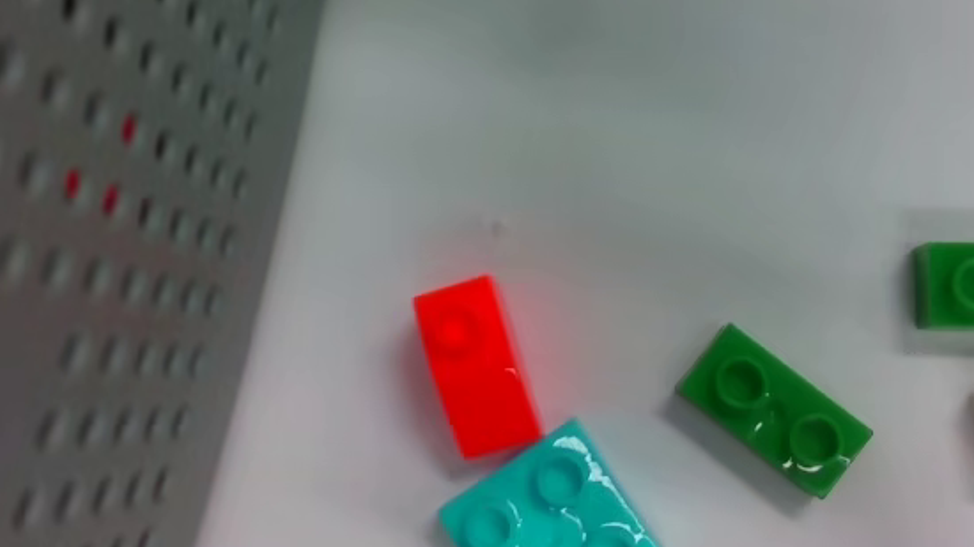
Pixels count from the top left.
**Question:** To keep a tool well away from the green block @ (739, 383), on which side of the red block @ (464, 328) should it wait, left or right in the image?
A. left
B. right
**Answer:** A

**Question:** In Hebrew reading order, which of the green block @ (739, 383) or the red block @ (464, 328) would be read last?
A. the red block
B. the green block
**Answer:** A

